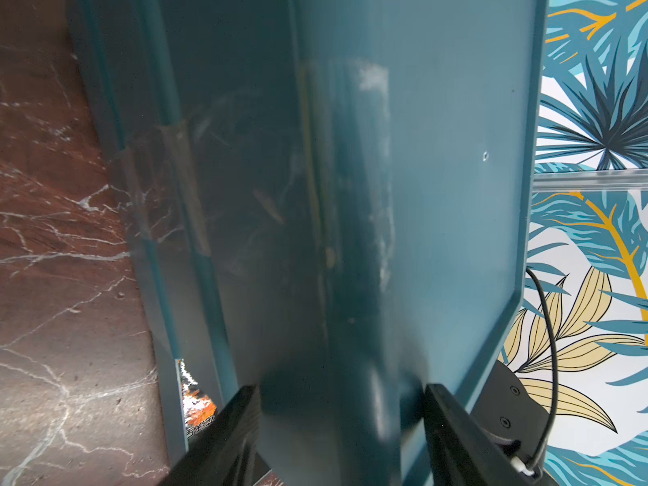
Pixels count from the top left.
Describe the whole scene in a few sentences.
A large, smooth blue-teal object with a raised rim and some clear tape on it fills the middle of the view, with two dark gripper fingers in front of it at the bottom. On the left is a reddish-brown marbled surface with white veins. On the right is a white backdrop printed with blue, yellow and cream leaves, with a black cable running in front of it.
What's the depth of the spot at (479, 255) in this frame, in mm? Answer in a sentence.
The picture puts the spot at (479, 255) at a depth of 124 millimeters.
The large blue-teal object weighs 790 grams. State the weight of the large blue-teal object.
790 grams
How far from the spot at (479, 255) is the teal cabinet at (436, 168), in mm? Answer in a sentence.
Between the teal cabinet at (436, 168) and the spot at (479, 255), the distance is 63 millimeters.
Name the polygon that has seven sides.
Heptagon
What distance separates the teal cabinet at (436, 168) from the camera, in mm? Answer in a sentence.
The distance from the camera to the teal cabinet at (436, 168) comes out to 83 millimeters.
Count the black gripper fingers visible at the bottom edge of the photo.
Two
